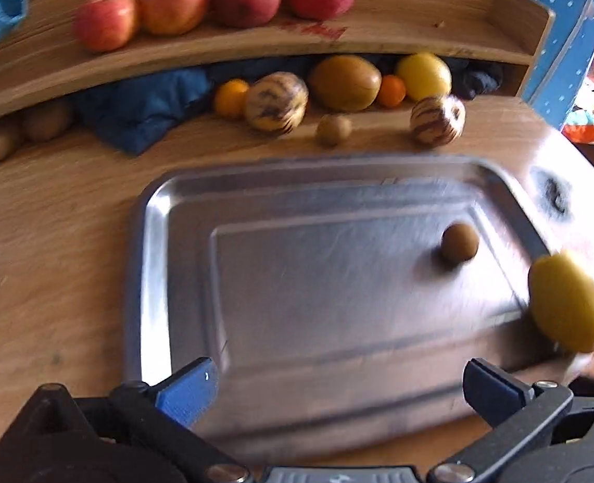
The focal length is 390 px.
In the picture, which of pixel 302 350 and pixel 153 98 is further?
pixel 153 98

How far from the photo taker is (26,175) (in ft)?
0.956

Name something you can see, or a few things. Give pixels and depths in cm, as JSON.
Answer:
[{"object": "tray", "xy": [171, 240], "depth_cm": 25.4}]

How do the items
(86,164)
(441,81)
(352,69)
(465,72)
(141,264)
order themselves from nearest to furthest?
(141,264), (86,164), (352,69), (441,81), (465,72)

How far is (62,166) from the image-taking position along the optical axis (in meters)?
0.299

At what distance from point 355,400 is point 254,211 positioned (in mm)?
147

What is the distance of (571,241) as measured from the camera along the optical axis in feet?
0.915

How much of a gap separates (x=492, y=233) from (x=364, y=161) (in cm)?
11.7

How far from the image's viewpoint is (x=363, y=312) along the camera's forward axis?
0.230m

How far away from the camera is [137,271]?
222 mm

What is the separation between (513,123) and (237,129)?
1.030 ft

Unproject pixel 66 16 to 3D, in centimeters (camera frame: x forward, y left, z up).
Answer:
(30.1, 24.8, 23.7)

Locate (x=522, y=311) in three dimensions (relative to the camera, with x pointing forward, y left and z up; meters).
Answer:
(0.233, -0.156, -0.047)

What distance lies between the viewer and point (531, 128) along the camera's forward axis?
39.0 centimetres

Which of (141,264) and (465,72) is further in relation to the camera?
(465,72)

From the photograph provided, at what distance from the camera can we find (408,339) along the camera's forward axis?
0.718 feet

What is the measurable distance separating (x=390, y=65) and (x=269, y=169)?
7.78 inches

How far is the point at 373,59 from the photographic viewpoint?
1.192 feet
